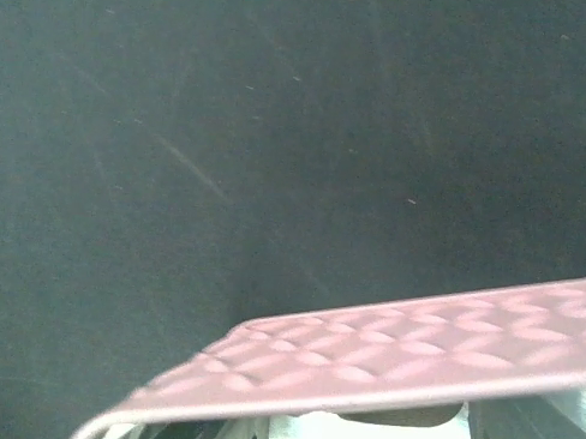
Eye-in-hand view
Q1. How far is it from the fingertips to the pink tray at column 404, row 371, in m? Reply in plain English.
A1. Right now, the pink tray at column 404, row 371 is 0.030 metres from the gripper tips.

